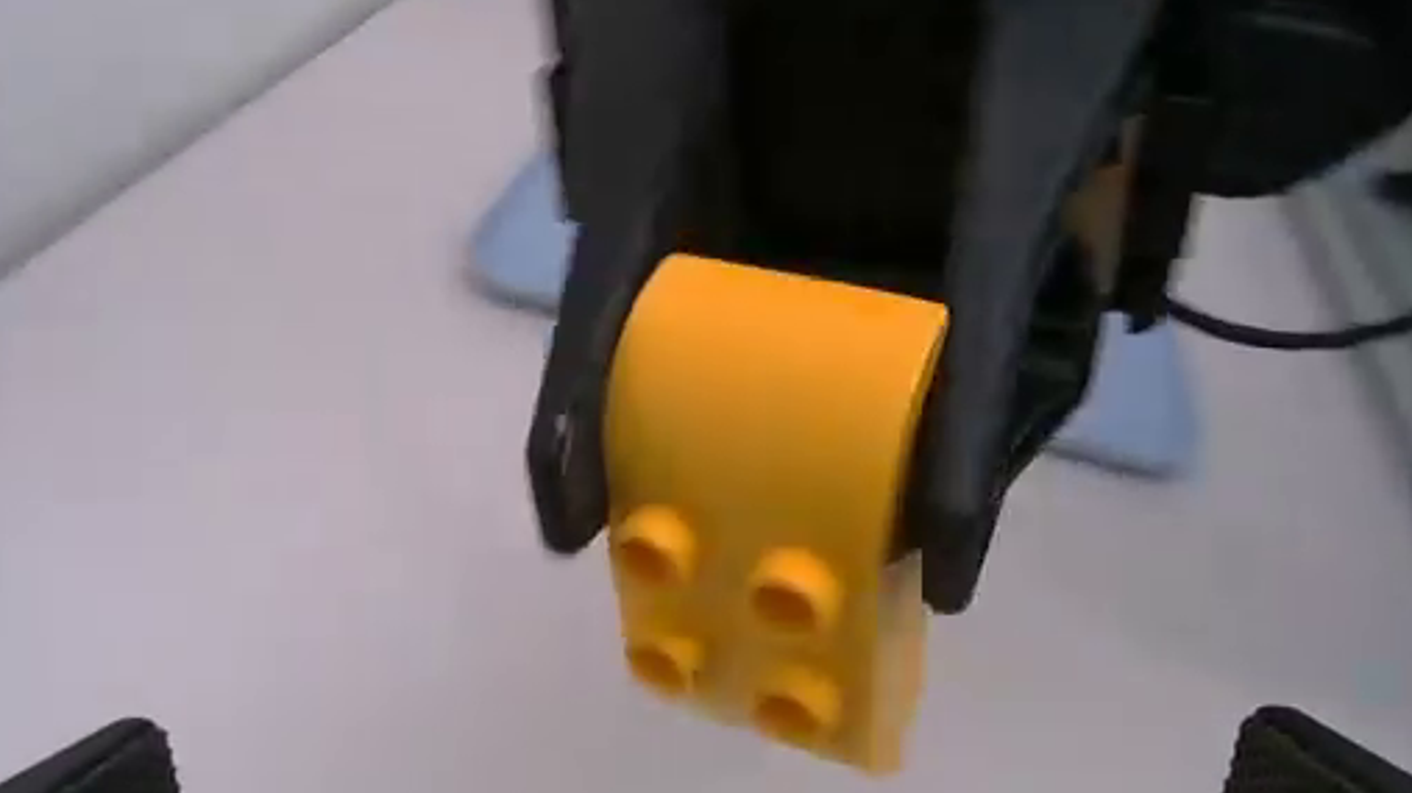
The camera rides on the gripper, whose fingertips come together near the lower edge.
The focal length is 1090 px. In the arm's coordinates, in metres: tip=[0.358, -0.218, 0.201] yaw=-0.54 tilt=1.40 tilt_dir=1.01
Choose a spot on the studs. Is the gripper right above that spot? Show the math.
Studs: at (795, 594)
Where the gripper would land: below the picture
Offset right in the picture ~ 0.007 m
Offset up in the picture ~ 0.015 m
Picture right, in the arm's axes = (cos(yaw), sin(yaw)) = (cos(-0.54), sin(-0.54)) = (0.858, -0.514)
Picture up, in the arm's axes = (-sin(yaw), cos(yaw)) = (0.514, 0.858)
Move = offset right * picture right + offset up * picture up = 0.007 * (0.858, -0.514) + 0.015 * (0.514, 0.858) = (0.014, 0.009) m
New position = tip + move = (0.358, -0.218) + (0.014, 0.009) = (0.372, -0.209) m
Distance to move = sqrt(0.014**2 + 0.009**2) = 0.017 m
Lined up (within 0.02 m)? 0.017 < 0.02, so yes
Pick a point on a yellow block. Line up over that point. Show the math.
Yellow block: at (758, 452)
Where the gripper would land: below the picture
Offset right in the picture ~ 0.003 m
Offset up in the picture ~ 0.023 m
Picture right, in the arm's axes = (cos(yaw), sin(yaw)) = (cos(-0.54), sin(-0.54)) = (0.858, -0.514)
Picture up, in the arm's axes = (-sin(yaw), cos(yaw)) = (0.514, 0.858)
Move = offset right * picture right + offset up * picture up = 0.003 * (0.858, -0.514) + 0.023 * (0.514, 0.858) = (0.014, 0.018) m
New position = tip + move = (0.358, -0.218) + (0.014, 0.018) = (0.372, -0.200) m
Distance to move = sqrt(0.014**2 + 0.018**2) = 0.023 m
Lined up already (within 0.02 m)? 0.023 >= 0.02, so no
